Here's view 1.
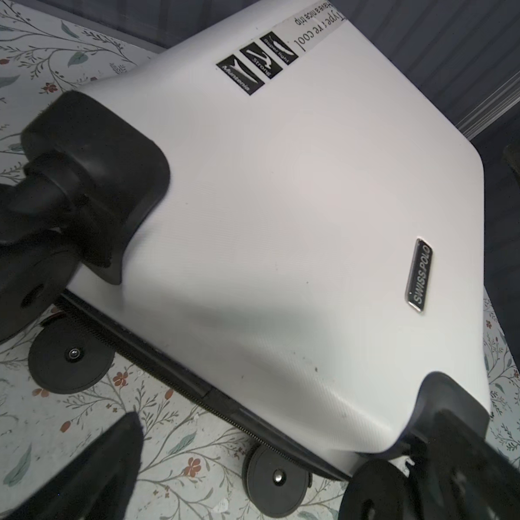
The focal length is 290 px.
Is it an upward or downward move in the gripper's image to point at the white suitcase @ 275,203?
Go up to aim at the white suitcase @ 275,203.
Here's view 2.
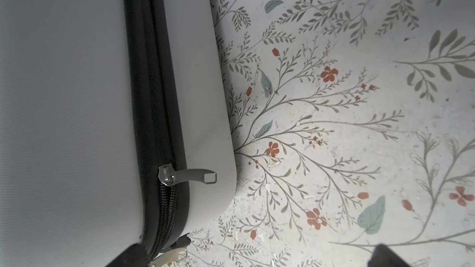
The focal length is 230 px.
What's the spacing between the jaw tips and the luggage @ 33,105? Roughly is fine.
Around 0.14 metres, I'd say.
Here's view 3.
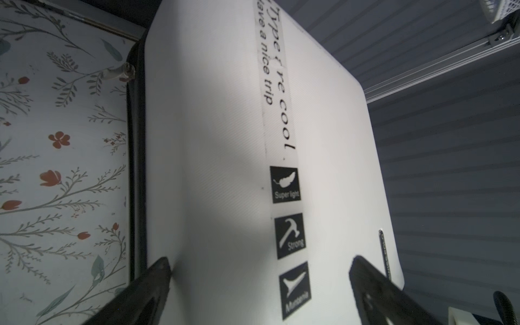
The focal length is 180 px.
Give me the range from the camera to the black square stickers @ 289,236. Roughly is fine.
Looks like 0.11 metres.
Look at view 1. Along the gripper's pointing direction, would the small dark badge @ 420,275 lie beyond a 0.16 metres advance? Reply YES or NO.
NO.
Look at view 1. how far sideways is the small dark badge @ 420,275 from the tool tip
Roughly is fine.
0.09 metres to the right or so.
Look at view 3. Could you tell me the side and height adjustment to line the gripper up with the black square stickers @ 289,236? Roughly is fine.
Approximately 0.02 metres to the right and 0.00 metres up.
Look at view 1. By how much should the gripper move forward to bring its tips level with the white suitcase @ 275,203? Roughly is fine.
Roughly 0.10 metres ahead of the tips.
